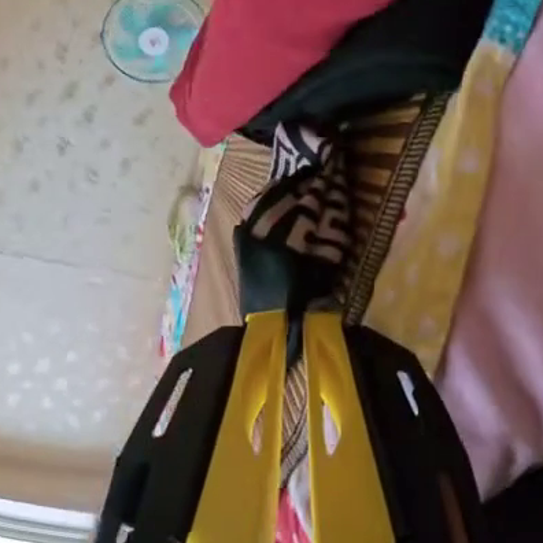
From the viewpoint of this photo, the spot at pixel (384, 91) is twenty centimetres away.
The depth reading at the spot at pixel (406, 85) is eighteen centimetres.
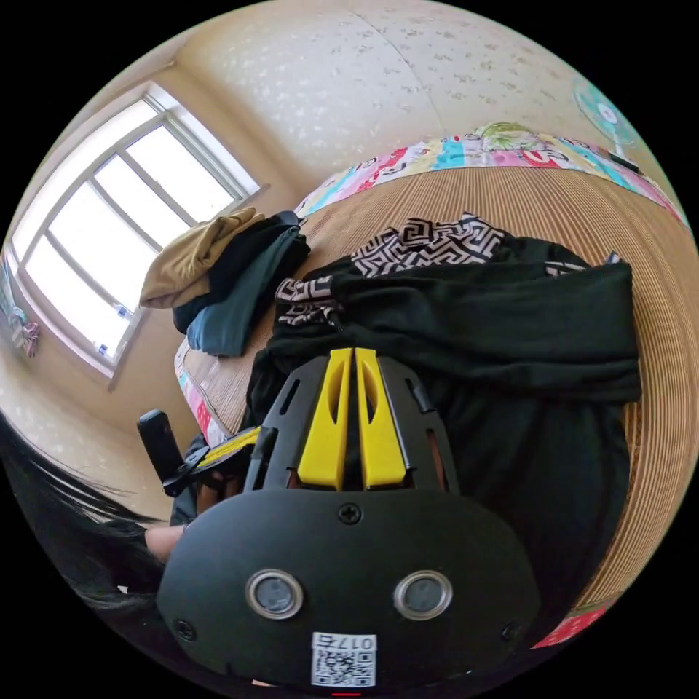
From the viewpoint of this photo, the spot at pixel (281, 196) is one hundred sixty-five centimetres away.
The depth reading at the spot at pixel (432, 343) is twenty centimetres.
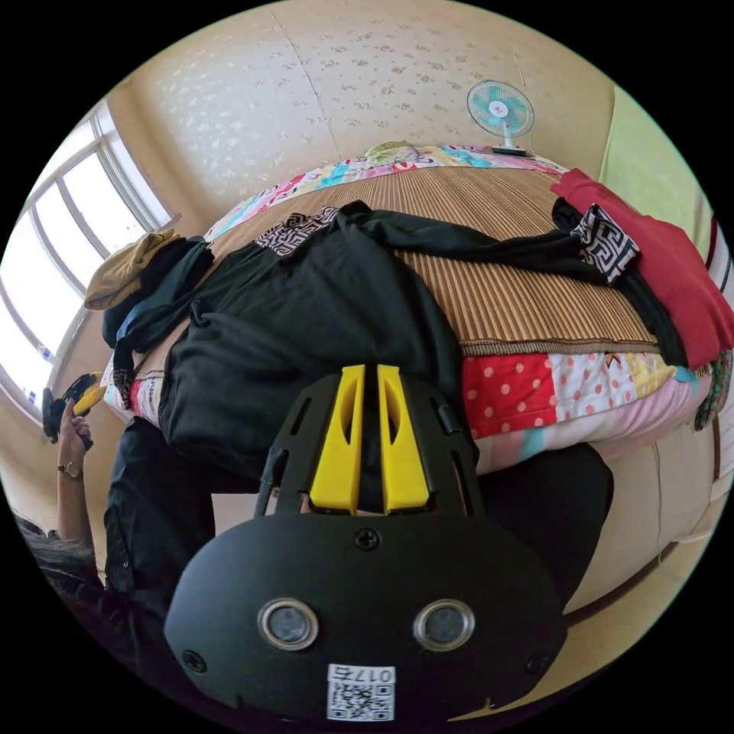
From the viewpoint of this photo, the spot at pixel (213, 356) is thirty centimetres away.
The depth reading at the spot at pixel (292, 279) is thirty-seven centimetres.
